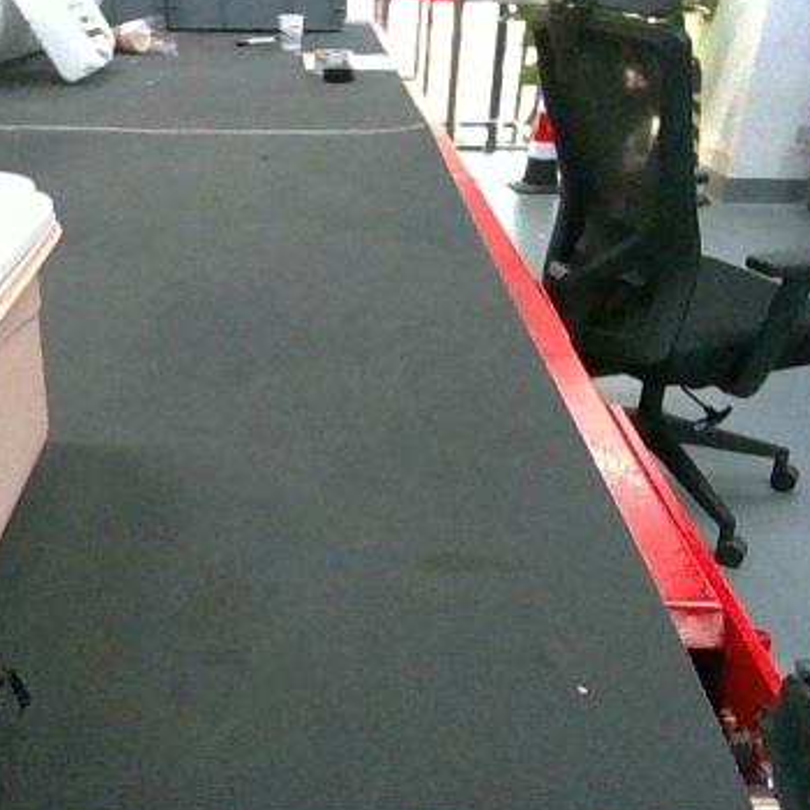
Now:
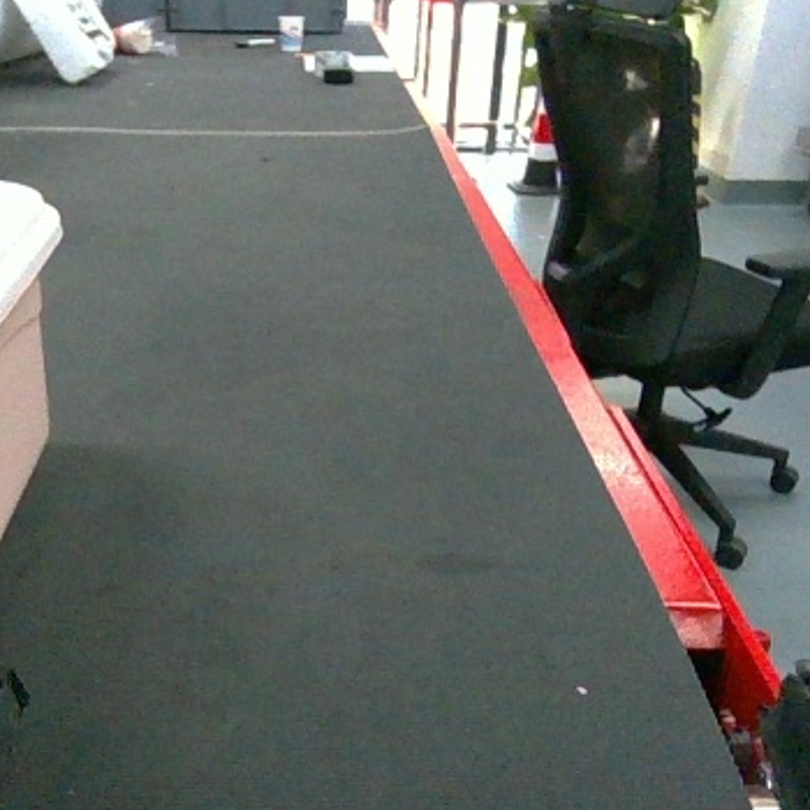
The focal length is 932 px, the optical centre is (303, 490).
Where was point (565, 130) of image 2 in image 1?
[565, 129]
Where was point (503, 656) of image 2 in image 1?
[503, 655]
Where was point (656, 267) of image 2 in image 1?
[655, 265]
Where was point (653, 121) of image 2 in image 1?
[653, 119]
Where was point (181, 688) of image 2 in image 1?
[180, 687]
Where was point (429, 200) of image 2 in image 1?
[429, 198]
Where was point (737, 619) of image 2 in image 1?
[738, 617]
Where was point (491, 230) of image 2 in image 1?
[492, 228]
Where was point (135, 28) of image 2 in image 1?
[134, 27]
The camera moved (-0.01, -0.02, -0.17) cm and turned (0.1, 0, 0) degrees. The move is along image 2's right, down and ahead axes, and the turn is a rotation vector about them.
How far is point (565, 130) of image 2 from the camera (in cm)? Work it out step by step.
Same point in image 1: (565, 129)
Lens distortion: small
With the camera's turn undone = (565, 129) rotated by (-0.1, 0, 0) degrees = (565, 131)
Disparity in y = 131 − 130 = 1 px, too small to triangulate
Estimated depth ≈ 176.2 cm
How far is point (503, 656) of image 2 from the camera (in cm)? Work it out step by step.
Same point in image 1: (503, 655)
Lens distortion: small
With the camera's turn undone = (503, 655) rotated by (-0.1, 0, 0) degrees = (503, 657)
Disparity in y = 657 − 656 = 1 px, too small to triangulate
Estimated depth ≈ 42.5 cm
